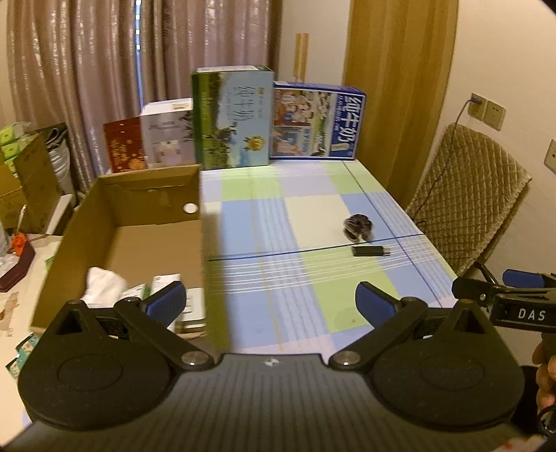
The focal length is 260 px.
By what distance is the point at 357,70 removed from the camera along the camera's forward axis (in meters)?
0.71

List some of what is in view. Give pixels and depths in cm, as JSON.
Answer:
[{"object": "dark scrunchie", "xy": [358, 223], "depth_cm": 51.3}, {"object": "white cloth", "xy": [102, 283], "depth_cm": 32.3}, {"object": "open cardboard box", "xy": [114, 195], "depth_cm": 44.9}, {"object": "padded chair", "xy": [465, 202], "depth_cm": 75.8}, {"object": "checked tablecloth", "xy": [278, 223], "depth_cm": 54.7}, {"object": "black lighter", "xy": [371, 251], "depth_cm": 48.4}]

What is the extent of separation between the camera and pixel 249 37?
1242 millimetres

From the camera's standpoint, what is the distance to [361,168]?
2.519 ft

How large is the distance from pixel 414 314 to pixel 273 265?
383 millimetres

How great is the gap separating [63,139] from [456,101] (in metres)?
2.00

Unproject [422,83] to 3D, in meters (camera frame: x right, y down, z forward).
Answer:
(0.580, -0.528, 0.776)

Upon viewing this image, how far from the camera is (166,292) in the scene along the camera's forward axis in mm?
117

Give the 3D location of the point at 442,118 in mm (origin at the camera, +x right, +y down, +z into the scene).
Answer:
(729, -437, 868)

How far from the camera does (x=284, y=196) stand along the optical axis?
62.0cm

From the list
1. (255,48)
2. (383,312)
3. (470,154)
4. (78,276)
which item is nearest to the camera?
(383,312)

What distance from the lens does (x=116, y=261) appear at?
42.5 cm

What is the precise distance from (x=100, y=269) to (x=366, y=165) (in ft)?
3.07

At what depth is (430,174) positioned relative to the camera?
923mm

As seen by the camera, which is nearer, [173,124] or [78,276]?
[78,276]

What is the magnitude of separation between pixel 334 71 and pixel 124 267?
2.784ft

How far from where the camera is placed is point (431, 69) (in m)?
0.74

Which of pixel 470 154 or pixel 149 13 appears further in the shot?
pixel 149 13
